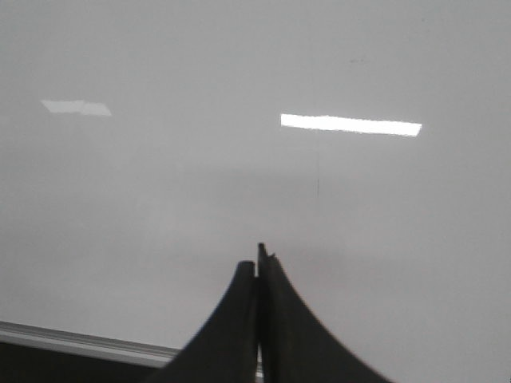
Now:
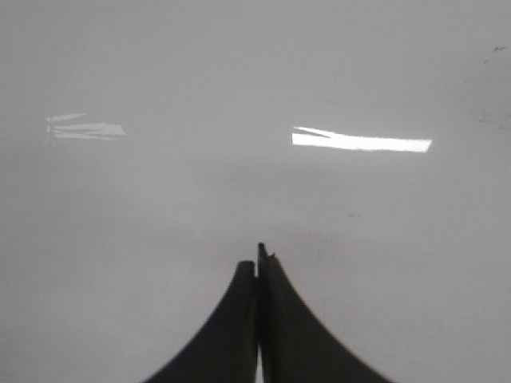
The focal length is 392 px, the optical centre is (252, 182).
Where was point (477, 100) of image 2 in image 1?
out of view
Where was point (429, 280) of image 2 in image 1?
[440, 131]
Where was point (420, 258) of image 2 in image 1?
[430, 106]
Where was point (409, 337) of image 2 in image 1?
[414, 199]
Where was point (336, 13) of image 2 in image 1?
out of view
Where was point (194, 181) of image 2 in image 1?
[170, 26]
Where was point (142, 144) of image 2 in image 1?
out of view
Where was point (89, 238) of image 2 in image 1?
[48, 98]
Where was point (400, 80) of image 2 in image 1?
out of view
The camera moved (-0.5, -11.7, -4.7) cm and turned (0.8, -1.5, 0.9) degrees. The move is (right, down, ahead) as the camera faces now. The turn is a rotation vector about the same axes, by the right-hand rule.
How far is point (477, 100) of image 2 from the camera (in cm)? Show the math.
Same point in image 1: out of view, so can't triangulate
Depth by eye: about 32.1 cm
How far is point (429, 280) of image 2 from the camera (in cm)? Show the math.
Same point in image 1: (440, 131)
Lens distortion: small
Without the rotation = (440, 131) rotated by (-0.8, 1.5, -0.9) degrees = (452, 133)
Disparity in y = 133 - 280 = -147 px
Pixels from centre = 133 - 182 = -49 px
Depth = (focal length * move down - pixels from centre * move ahead) / disparity = (392 * (-11.7) - (-49) * (-4.7)) / (-147) = (-4586.4 - 230.3) / (-147) = -4816.7 / (-147) = 32.8 cm
